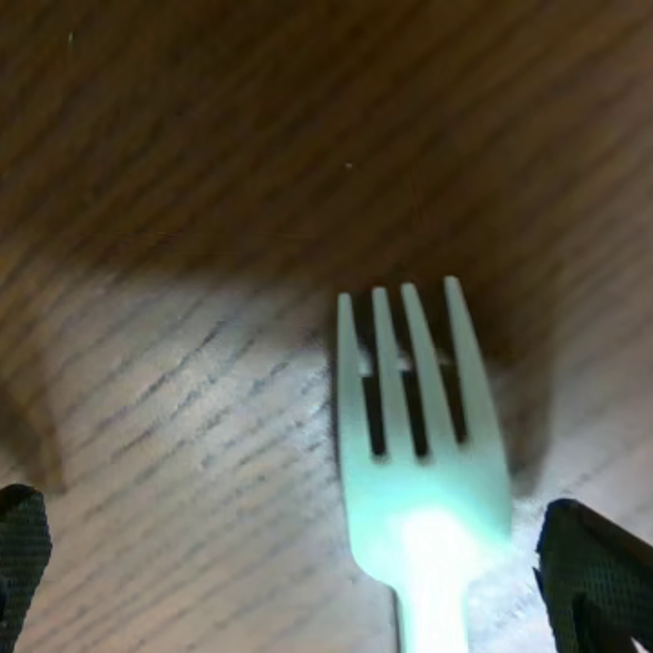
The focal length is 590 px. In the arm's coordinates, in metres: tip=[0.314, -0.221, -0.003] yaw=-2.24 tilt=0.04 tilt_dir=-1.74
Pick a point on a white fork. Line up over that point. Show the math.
White fork: at (419, 474)
Where the gripper would land: (286, 503)
Gap right in the picture ~ 0.020 m
Gap up in the picture ~ 0.015 m
Picture right, in the arm's axes = (cos(yaw), sin(yaw)) = (cos(-2.24), sin(-2.24)) = (-0.620, -0.784)
Picture up, in the arm's axes = (-sin(yaw), cos(yaw)) = (0.784, -0.620)
Move = gap right * picture right + gap up * picture up = 0.020 * (-0.620, -0.784) + 0.015 * (0.784, -0.620) = (-0.001, -0.025) m
New position = tip + move = (0.314, -0.221) + (-0.001, -0.025) = (0.313, -0.246) m
Distance to move = sqrt((-0.001)**2 + (-0.025)**2) = 0.025 m
Already lined up (within 0.02 m)? 0.025 >= 0.02, so no
